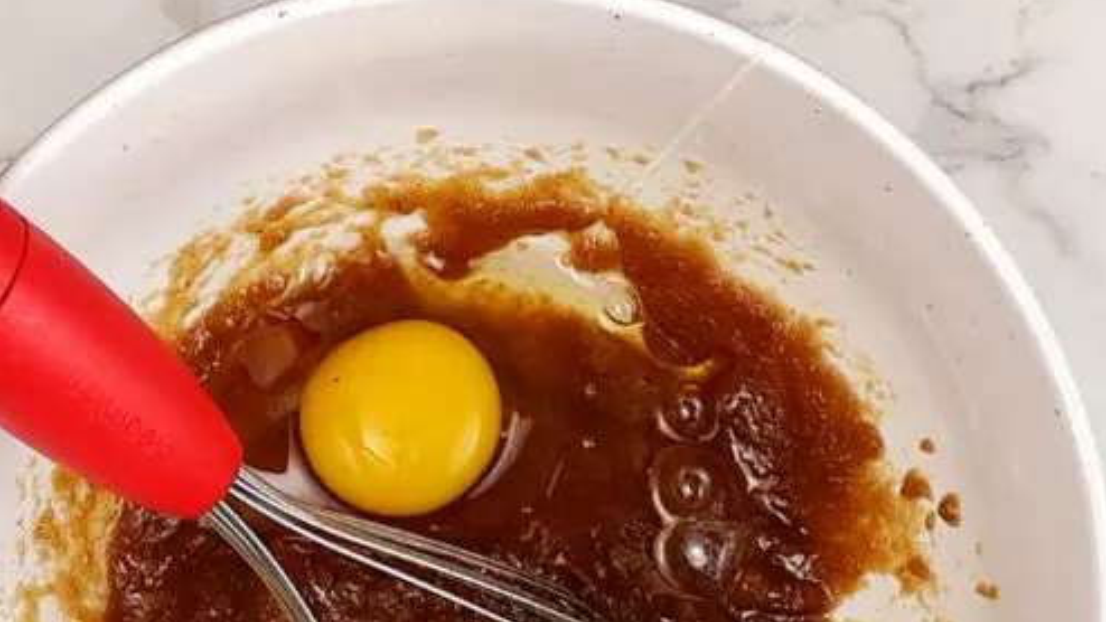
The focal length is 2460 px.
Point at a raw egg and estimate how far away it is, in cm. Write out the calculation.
Pixel: (401, 419)
Edges: (310, 459), (495, 377)
Size in the image = sqrt((495 - 310)^2 + (459 - 377)^2) = 202 px
Actual size: about 4.2 cm
Depth = focal length * actual size / size in the image = 2460 * 4.2 / 202 = 51.1 cm
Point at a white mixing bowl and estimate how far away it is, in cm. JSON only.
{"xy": [878, 314], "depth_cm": 50.0}
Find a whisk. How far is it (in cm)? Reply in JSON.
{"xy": [146, 423], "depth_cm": 44.6}
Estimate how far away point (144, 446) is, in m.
0.45
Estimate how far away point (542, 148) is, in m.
0.51
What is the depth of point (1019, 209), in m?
0.54
